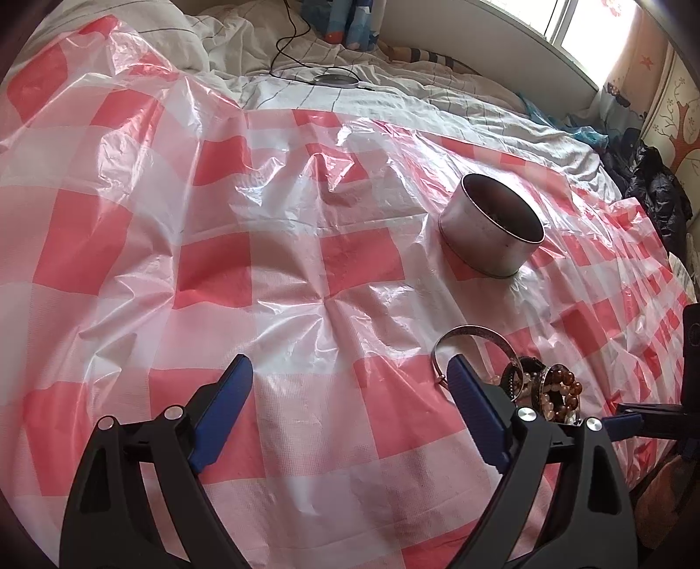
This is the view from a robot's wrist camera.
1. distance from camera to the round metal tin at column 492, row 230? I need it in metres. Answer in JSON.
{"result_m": 0.19}
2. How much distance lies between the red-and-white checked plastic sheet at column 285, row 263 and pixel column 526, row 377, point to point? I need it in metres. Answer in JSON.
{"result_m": 0.19}
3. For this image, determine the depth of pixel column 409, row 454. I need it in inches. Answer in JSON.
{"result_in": 4}
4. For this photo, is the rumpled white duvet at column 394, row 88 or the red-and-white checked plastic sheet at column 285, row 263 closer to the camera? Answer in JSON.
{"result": "red-and-white checked plastic sheet"}
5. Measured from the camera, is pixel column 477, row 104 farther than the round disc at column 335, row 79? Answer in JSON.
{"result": true}
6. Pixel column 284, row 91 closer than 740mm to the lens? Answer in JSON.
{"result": true}
